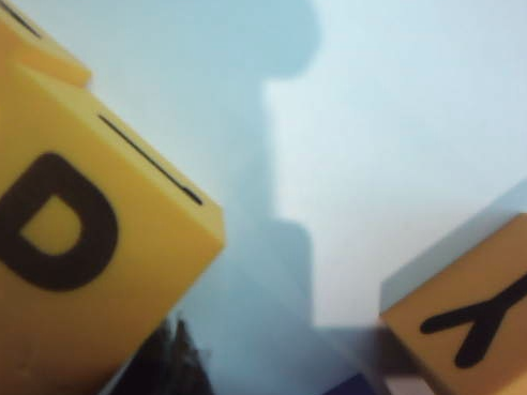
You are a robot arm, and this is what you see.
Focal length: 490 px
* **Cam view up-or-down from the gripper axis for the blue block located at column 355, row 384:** Down
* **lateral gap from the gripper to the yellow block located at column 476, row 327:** 6.5 centimeters to the right
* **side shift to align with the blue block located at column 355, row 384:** 4.6 centimeters to the right
